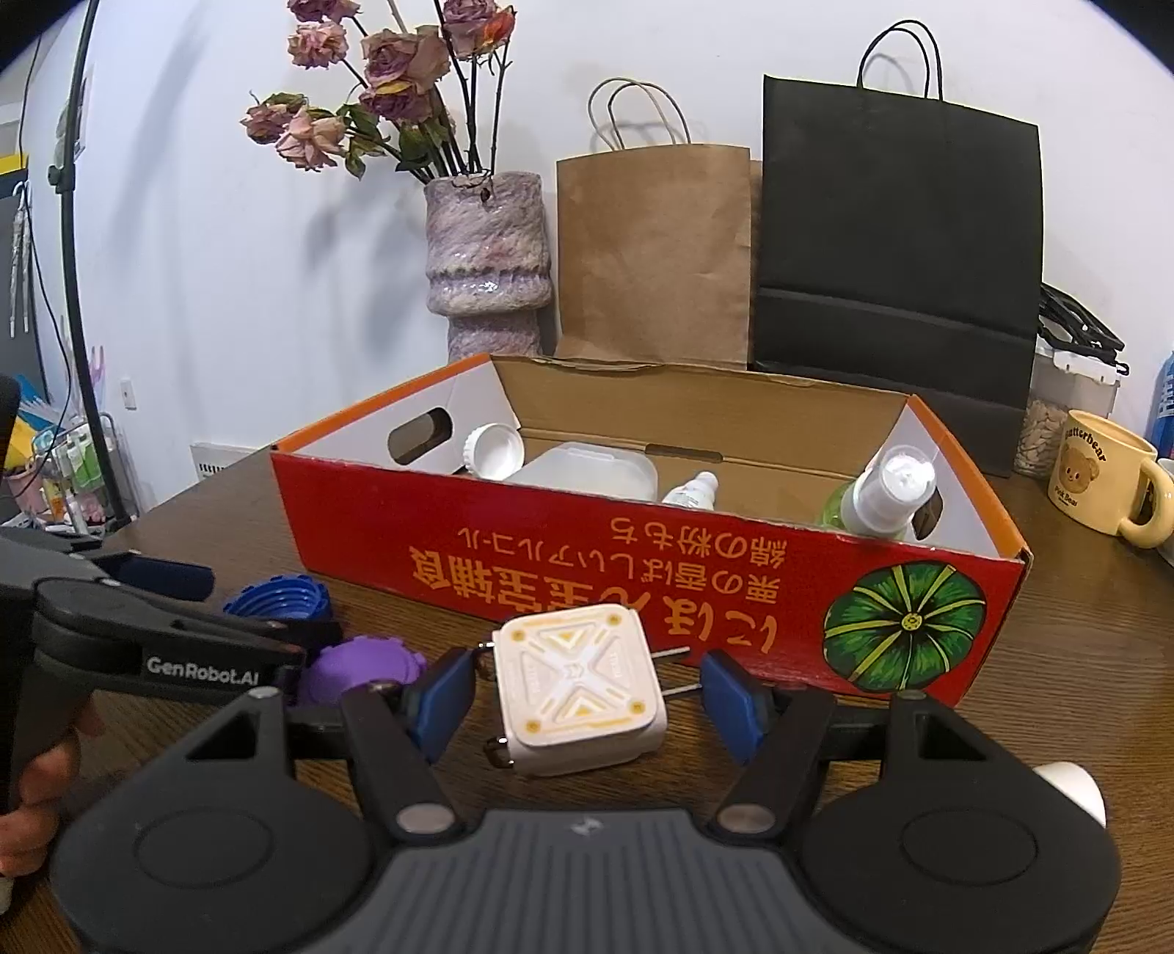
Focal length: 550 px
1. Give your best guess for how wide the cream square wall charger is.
3.9 centimeters
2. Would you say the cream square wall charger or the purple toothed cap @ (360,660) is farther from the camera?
the purple toothed cap
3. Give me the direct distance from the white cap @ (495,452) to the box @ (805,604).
23.9 centimeters
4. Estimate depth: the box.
17.5 centimeters
